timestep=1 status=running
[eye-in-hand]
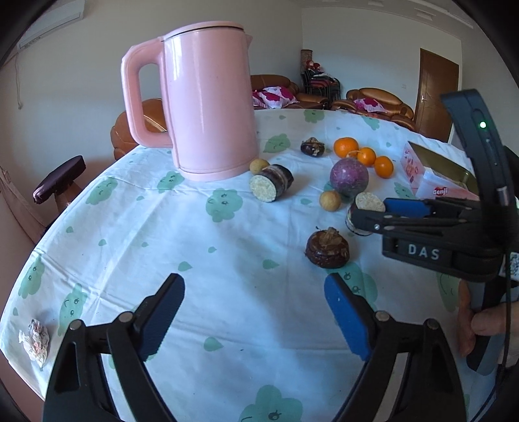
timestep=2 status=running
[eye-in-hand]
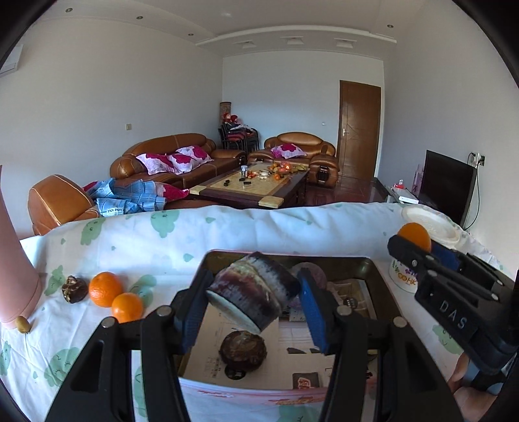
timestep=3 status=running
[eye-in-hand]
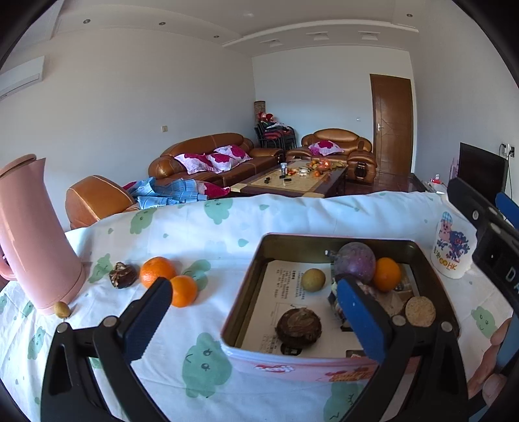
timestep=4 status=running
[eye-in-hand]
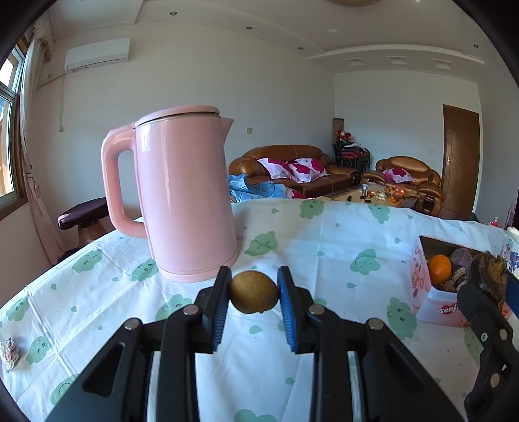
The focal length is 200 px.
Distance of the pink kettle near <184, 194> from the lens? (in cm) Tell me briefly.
Close to 22.7 centimetres.
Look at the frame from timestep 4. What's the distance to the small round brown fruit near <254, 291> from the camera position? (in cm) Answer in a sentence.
It's roughly 9.8 centimetres from the lens.
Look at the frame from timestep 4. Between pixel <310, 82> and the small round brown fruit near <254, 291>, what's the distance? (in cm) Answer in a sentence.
I get 436.9 centimetres.
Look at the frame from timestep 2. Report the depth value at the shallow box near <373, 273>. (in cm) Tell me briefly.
Roughly 19.9 centimetres from the viewpoint.
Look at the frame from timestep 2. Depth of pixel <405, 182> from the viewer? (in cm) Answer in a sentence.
The camera is 224.2 centimetres from pixel <405, 182>.
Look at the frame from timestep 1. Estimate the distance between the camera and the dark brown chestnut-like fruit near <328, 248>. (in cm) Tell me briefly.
15.3 centimetres from the camera.
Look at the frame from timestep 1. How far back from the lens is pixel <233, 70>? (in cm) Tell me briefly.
Looks like 20.0 centimetres.
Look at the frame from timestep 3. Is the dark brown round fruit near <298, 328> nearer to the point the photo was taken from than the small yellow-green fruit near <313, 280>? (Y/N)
Y.
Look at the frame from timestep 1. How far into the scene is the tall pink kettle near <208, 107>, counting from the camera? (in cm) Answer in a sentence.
It's 21.8 centimetres away.
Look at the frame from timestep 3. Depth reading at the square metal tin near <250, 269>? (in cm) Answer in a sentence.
The depth is 18.4 centimetres.
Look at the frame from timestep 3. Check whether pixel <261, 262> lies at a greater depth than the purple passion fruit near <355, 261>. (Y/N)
Y.
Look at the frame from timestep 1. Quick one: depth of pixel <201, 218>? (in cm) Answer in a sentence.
It's about 21.8 centimetres away.
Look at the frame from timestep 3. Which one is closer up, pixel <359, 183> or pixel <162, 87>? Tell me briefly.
pixel <162, 87>
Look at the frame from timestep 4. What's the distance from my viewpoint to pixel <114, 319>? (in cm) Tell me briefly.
18.1 centimetres, roughly.
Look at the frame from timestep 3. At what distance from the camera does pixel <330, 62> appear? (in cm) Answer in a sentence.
It's 285.9 centimetres away.
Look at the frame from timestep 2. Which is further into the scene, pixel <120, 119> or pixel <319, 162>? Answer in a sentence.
Pixel <319, 162> is more distant.
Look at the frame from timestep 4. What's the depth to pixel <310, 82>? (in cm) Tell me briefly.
Close to 318.7 centimetres.
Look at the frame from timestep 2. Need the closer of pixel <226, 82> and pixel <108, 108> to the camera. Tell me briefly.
Going with pixel <108, 108>.
